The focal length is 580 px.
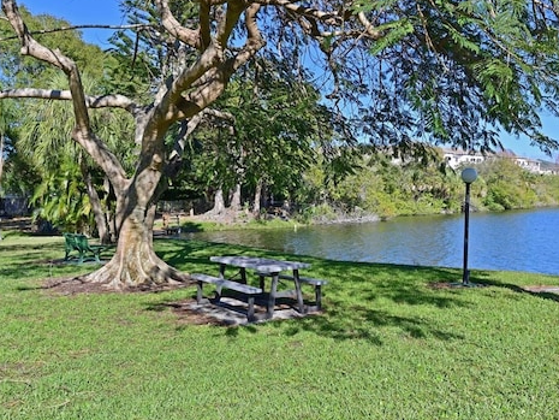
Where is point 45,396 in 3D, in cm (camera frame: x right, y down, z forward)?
(-162, 129, 409)

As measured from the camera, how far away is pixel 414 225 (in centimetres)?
3702

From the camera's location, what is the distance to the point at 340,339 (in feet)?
18.2

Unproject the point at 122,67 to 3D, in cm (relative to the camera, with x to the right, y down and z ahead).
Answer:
(-347, -313, 1286)

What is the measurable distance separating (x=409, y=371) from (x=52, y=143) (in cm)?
1654

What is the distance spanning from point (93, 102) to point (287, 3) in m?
3.64

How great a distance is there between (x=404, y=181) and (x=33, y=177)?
19808 millimetres

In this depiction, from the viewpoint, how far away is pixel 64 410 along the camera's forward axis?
381 cm

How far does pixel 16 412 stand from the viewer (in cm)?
380

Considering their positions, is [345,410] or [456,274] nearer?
[345,410]

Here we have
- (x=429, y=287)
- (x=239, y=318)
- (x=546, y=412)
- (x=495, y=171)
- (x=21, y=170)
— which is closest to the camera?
(x=546, y=412)

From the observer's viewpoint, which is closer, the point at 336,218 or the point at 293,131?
the point at 293,131

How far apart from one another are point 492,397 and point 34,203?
2220 cm

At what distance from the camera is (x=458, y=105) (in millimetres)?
6660

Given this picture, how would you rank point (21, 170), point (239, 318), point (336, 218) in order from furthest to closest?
point (336, 218)
point (21, 170)
point (239, 318)

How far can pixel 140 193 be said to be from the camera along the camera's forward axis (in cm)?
892

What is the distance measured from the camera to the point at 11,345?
5.49 meters

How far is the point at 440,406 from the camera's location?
381 cm

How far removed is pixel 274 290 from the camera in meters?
6.52

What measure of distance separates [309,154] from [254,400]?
19.7ft

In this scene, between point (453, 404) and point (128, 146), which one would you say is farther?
point (128, 146)

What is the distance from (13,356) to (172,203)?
3934cm

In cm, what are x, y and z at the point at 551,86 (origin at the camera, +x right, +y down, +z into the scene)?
(188, -86, 402)
